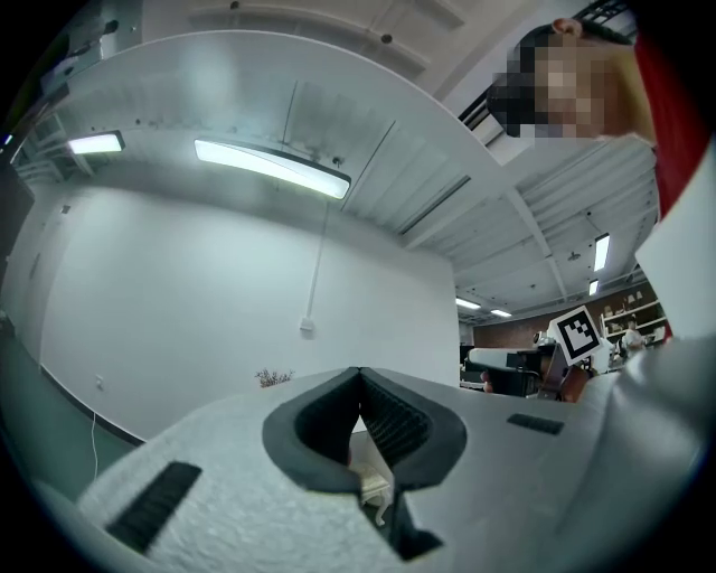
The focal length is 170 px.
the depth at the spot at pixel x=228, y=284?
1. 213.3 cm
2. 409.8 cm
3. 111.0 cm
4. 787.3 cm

3

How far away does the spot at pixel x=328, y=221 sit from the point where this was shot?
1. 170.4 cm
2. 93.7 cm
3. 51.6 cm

1

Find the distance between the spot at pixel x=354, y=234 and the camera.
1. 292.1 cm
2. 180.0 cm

2

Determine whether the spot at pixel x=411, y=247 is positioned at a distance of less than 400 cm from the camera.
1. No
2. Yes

2

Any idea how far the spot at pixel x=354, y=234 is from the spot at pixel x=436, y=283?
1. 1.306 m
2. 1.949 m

1

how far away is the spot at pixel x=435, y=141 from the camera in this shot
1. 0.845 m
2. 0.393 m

1

